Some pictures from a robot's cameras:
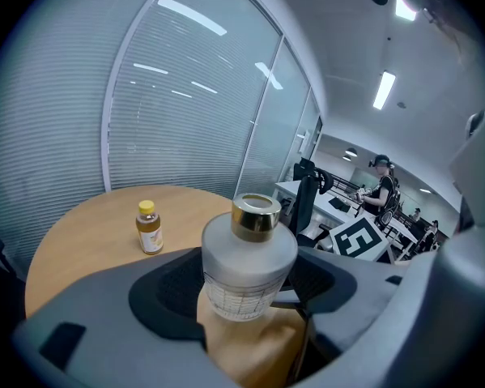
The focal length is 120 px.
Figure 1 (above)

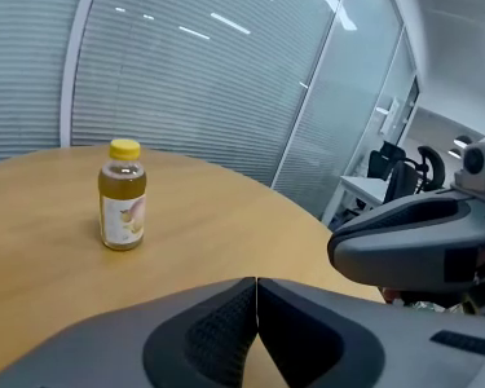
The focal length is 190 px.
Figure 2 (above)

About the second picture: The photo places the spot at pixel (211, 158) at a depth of 928 mm.
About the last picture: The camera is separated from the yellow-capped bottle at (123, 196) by 246 mm.
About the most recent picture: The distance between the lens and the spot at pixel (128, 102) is 599 mm.
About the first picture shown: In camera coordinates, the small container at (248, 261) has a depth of 61 mm.
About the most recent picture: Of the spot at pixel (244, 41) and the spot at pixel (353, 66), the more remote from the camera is the spot at pixel (353, 66).
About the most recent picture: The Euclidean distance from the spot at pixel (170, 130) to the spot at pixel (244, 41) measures 490 mm.
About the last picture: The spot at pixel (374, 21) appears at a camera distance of 994 mm.
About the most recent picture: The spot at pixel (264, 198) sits 623 mm from the camera.
